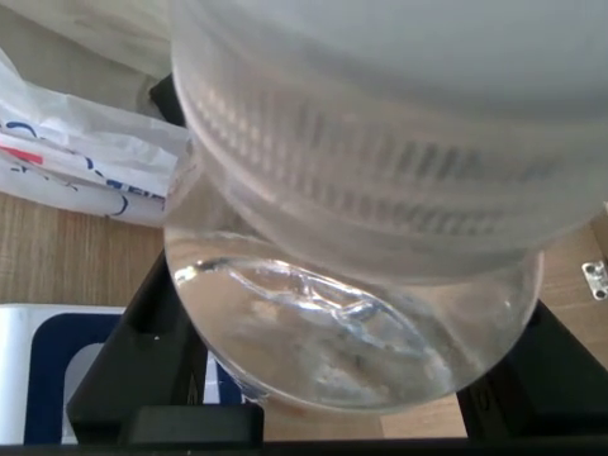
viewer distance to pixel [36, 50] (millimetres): 238
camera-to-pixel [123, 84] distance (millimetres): 289
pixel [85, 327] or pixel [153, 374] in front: pixel [153, 374]
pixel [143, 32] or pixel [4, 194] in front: pixel [4, 194]
